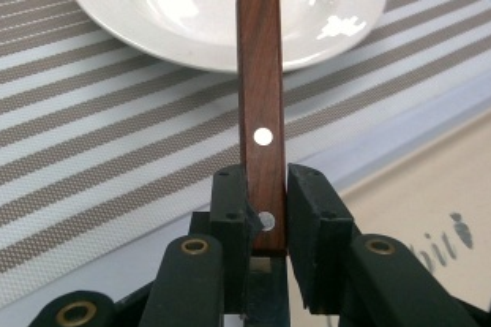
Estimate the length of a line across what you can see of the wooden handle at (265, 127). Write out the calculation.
Actual size: about 1.3 cm
Edges: (240, 128), (282, 127)
Size in the image = sqrt((282 - 240)^2 + (128 - 127)^2) = 42 px
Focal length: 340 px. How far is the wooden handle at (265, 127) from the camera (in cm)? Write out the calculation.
Distance from the camera = focal length * actual size / size in the image = 340 * 1.3 / 42 = 10.5 cm
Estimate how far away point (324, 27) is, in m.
0.22
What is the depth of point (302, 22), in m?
0.23
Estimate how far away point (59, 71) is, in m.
0.21
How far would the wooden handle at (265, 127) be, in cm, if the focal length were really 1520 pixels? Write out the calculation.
Distance from the camera = focal length * actual size / size in the image = 1520 * 1.3 / 42 = 47.0 cm
